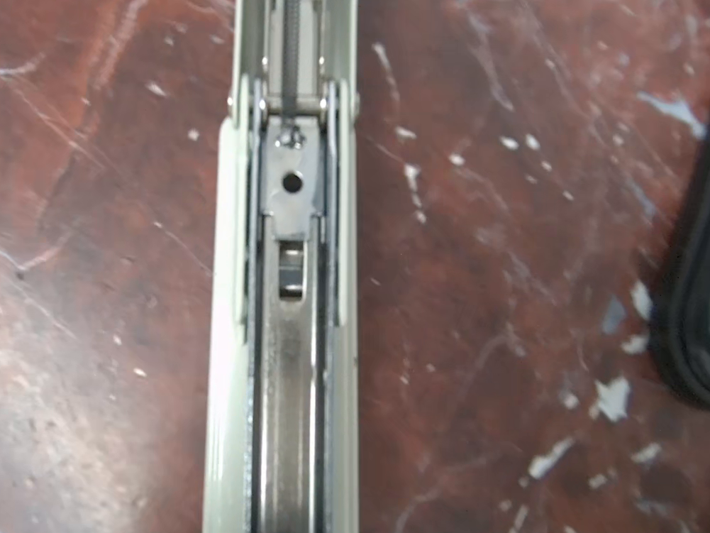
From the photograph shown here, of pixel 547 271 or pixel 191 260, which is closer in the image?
pixel 191 260

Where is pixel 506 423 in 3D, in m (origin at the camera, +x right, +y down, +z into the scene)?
(0.038, 0.038, 0.129)

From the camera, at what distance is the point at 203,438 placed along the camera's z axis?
0.111 m

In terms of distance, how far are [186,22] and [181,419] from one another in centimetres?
9.1

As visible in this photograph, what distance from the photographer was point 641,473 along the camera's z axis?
137mm

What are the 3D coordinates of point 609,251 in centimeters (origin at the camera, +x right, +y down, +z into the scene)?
(6.5, -0.3, 13.9)

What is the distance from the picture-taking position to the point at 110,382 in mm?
106

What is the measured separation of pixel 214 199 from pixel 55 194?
0.124 feet

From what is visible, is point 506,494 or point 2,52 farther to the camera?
point 506,494

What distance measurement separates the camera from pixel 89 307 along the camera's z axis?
0.107m

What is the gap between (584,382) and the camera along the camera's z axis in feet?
0.443

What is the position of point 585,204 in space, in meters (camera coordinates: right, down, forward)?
(0.058, -0.014, 0.139)

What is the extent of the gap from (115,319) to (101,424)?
2.4 cm

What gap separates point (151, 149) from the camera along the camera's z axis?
0.113 meters

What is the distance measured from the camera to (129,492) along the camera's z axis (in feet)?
0.346

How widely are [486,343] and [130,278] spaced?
0.091m

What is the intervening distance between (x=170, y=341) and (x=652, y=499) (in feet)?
0.431

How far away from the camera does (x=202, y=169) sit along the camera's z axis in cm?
11.5

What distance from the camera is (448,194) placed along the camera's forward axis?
130 mm

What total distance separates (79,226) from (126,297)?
0.019 m
